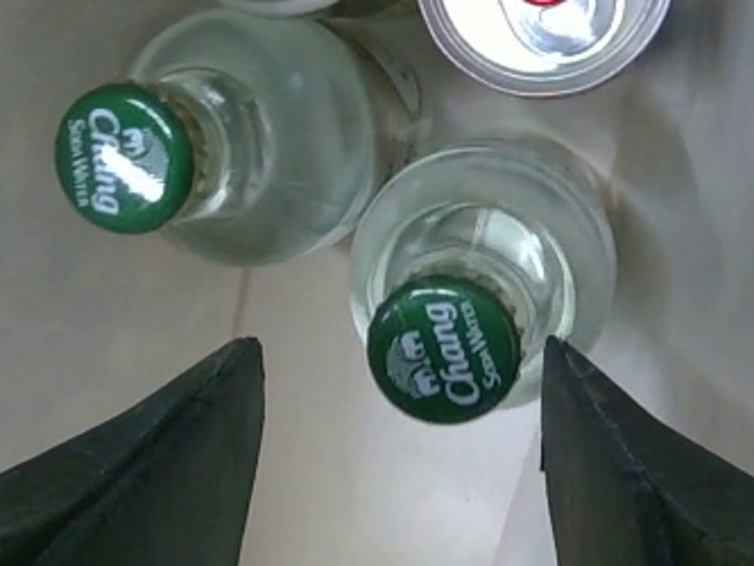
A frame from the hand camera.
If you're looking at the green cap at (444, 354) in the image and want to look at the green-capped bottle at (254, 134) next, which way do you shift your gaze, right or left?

Left.

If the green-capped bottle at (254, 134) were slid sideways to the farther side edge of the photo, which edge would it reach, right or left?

Right.

